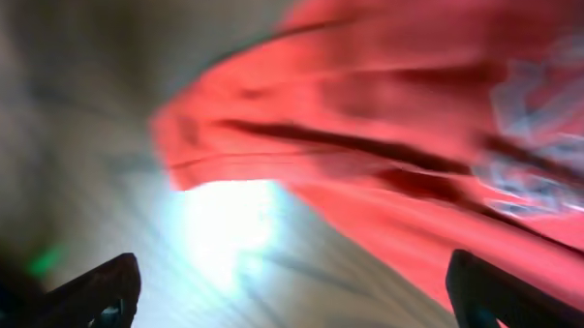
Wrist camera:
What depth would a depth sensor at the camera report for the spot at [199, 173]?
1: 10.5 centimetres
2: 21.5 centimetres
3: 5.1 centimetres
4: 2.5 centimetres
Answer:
2
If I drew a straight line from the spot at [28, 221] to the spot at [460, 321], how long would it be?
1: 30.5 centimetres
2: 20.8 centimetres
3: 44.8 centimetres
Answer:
1
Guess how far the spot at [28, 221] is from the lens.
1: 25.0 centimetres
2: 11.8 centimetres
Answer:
1
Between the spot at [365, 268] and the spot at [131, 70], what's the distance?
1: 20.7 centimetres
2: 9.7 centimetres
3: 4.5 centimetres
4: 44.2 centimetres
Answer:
1
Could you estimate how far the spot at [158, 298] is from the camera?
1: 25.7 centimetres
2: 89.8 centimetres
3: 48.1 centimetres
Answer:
1
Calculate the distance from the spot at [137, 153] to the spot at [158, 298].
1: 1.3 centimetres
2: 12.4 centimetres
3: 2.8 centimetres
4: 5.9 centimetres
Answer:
2
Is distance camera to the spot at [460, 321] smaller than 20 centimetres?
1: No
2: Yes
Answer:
2
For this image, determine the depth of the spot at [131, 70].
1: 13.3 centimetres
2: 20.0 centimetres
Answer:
2
